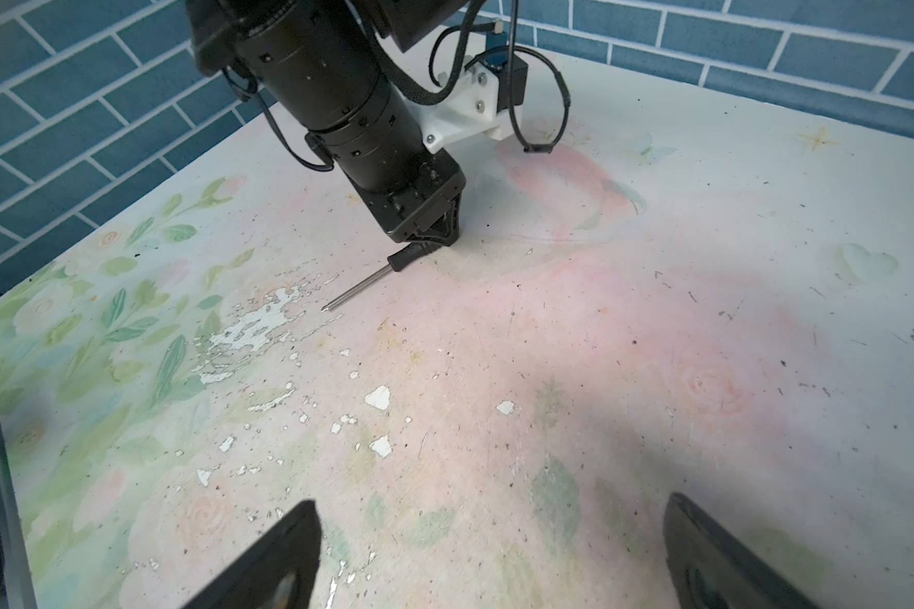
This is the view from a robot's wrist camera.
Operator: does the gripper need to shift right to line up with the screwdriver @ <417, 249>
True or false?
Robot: False
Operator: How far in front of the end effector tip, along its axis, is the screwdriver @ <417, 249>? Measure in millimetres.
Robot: 259
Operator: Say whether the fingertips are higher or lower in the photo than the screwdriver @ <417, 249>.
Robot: Lower
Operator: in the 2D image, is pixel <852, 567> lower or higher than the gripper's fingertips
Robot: Lower
